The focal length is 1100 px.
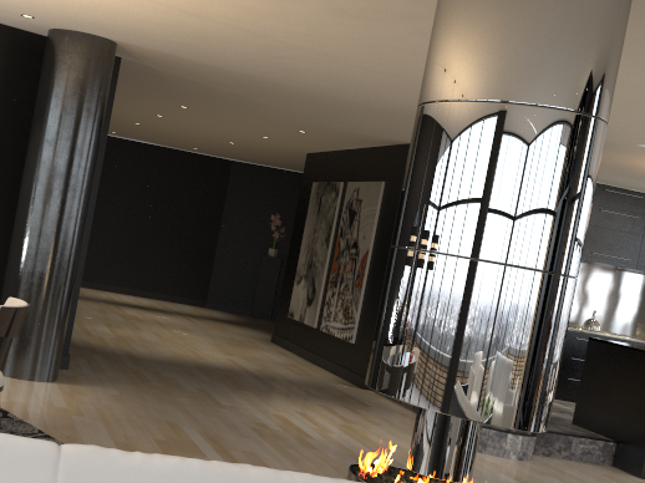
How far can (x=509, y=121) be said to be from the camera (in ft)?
13.7

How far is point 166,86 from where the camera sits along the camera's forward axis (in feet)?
35.6

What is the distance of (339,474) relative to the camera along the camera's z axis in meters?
7.16

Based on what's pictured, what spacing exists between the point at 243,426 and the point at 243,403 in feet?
3.64

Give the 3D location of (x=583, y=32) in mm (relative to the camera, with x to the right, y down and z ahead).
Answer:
(937, -754, 4125)

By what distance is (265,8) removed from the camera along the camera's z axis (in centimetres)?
640

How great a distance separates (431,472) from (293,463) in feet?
9.66

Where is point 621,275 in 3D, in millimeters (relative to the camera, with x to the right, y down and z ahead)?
(3616, 424, 13809)

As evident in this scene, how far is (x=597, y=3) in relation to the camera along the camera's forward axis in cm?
413

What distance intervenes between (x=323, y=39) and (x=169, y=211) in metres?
12.9

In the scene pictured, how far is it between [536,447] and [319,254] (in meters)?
5.14

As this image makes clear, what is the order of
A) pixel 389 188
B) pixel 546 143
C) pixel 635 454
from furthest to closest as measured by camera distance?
pixel 389 188 > pixel 635 454 > pixel 546 143

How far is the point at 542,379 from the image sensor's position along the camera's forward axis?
13.6 ft

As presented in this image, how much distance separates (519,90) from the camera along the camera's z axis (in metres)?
4.16

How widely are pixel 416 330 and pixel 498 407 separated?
0.44 m

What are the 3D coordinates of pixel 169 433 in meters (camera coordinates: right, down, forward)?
(-1.04, 1.31, 7.39)

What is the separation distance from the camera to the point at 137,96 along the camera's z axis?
12197 mm

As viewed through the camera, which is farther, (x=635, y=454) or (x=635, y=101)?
(x=635, y=454)

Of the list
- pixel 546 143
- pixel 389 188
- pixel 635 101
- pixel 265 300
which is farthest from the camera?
pixel 265 300

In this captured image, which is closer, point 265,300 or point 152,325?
point 152,325

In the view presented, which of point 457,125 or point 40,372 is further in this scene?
point 40,372

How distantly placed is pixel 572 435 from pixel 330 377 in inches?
136

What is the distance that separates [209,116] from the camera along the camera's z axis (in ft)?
42.6
